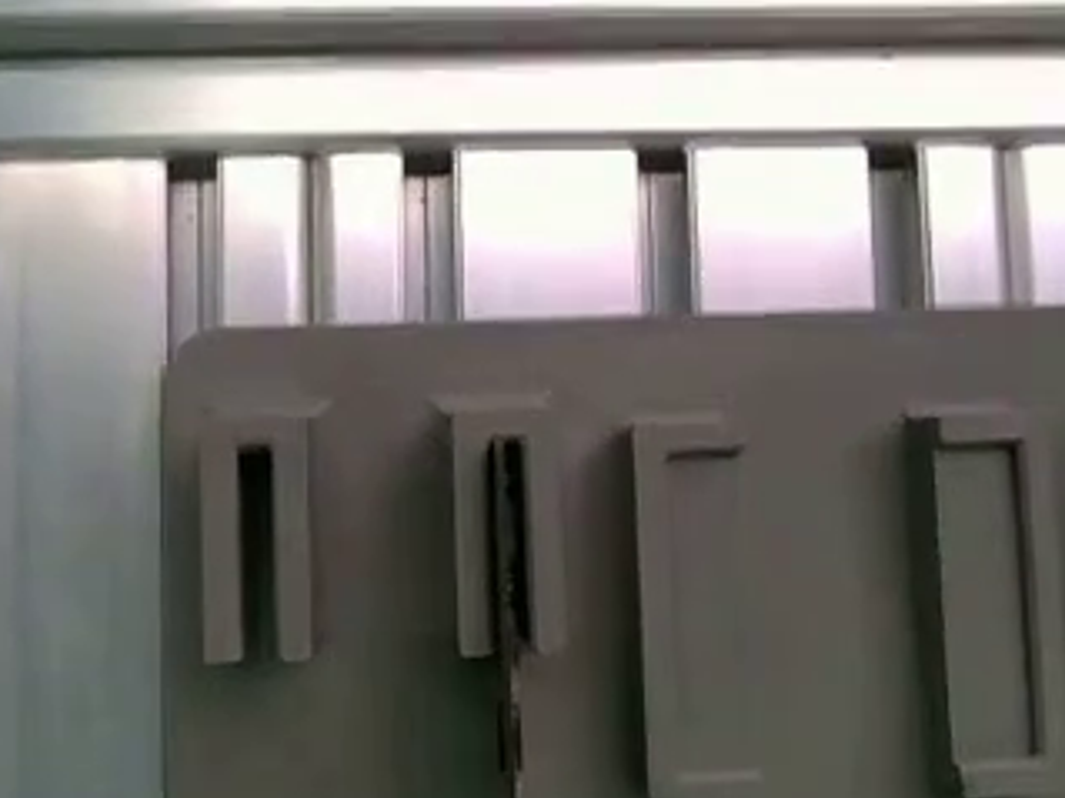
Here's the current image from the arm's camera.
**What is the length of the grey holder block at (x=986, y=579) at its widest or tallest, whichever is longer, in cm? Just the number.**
5.8

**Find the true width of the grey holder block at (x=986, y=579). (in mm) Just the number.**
20

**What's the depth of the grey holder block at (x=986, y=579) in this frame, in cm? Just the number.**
20.2

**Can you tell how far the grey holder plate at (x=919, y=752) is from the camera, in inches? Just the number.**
8.2

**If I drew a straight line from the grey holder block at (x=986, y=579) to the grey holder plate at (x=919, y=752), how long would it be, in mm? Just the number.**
31

